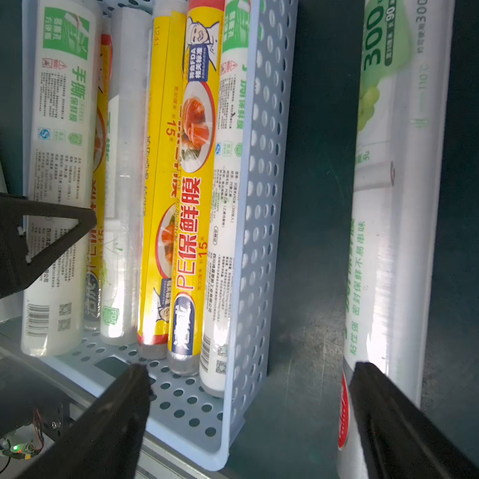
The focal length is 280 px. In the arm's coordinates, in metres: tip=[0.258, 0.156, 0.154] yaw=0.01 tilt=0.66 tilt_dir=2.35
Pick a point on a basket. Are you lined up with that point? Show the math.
Basket: at (196, 420)
Spot straight below the gripper: (335, 292)
Error right in the image ≈ -0.089 m
Error up in the image ≈ -0.088 m
Image right, in the arm's axes = (cos(yaw), sin(yaw)) = (cos(0.01), sin(0.01)) = (1.000, 0.010)
Image up, in the arm's axes = (-sin(yaw), cos(yaw)) = (-0.010, 1.000)
Move = error right × image right + error up × image up = -0.089 × (1.000, 0.010) + (-0.088) × (-0.010, 1.000) = (-0.088, -0.089) m
New position = tip + move = (0.258, 0.156) + (-0.088, -0.089) = (0.170, 0.067) m
Distance to move = √((-0.088)² + (-0.089)²) = 0.125 m
Lined up (within 0.02 m)? 0.125 ≥ 0.02, so no
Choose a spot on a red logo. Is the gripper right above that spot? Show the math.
Red logo: at (342, 429)
Spot straight below the gripper: (335, 292)
Error right in the image ≈ 0.011 m
Error up in the image ≈ -0.078 m
Image right, in the arm's axes = (cos(yaw), sin(yaw)) = (cos(0.01), sin(0.01)) = (1.000, 0.010)
Image up, in the arm's axes = (-sin(yaw), cos(yaw)) = (-0.010, 1.000)
Move = error right × image right + error up × image up = 0.011 × (1.000, 0.010) + (-0.078) × (-0.010, 1.000) = (0.012, -0.078) m
New position = tip + move = (0.258, 0.156) + (0.012, -0.078) = (0.270, 0.078) m
Distance to move = √(0.012² + (-0.078)²) = 0.079 m
Lined up (within 0.02 m)? 0.079 ≥ 0.02, so no
